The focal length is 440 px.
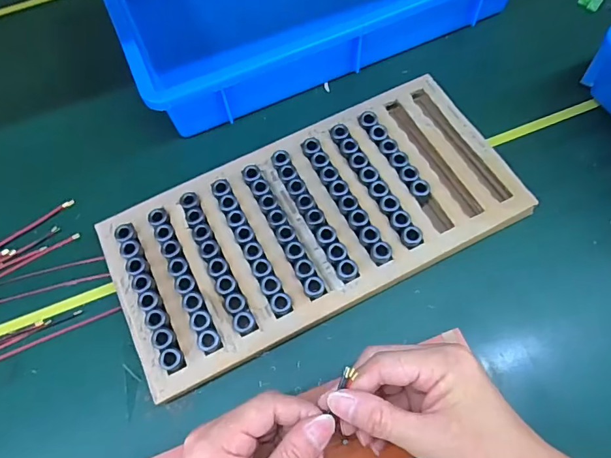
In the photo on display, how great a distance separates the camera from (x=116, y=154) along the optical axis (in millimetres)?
476

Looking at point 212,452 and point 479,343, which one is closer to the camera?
point 212,452

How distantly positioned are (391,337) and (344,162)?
16.3 cm

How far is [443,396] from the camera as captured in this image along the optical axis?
0.267 m

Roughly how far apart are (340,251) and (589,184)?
245 millimetres

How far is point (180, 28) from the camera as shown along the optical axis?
20.98 inches

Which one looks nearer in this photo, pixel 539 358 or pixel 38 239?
pixel 539 358

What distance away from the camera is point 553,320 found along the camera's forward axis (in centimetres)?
36.9

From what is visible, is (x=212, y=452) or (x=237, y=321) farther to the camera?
(x=237, y=321)

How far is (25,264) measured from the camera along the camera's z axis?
420 millimetres

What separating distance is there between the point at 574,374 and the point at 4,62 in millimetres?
691

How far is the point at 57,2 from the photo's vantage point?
1.967 ft

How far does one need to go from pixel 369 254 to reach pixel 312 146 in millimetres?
119

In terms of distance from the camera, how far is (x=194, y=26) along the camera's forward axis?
53.9 centimetres

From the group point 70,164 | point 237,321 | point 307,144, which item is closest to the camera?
point 237,321

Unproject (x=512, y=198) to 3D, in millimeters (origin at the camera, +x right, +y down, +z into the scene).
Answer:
(182, -27, 390)

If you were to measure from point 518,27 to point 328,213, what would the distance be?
0.322 m

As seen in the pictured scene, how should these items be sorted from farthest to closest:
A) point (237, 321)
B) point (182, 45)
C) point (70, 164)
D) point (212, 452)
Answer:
1. point (182, 45)
2. point (70, 164)
3. point (237, 321)
4. point (212, 452)

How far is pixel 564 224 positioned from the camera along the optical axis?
0.398m

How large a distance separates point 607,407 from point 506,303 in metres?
0.102

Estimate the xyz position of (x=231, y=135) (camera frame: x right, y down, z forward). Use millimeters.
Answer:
(-79, -100, 474)

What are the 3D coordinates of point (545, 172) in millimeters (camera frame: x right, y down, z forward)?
(231, -54, 426)

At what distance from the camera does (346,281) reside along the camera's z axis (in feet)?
1.213
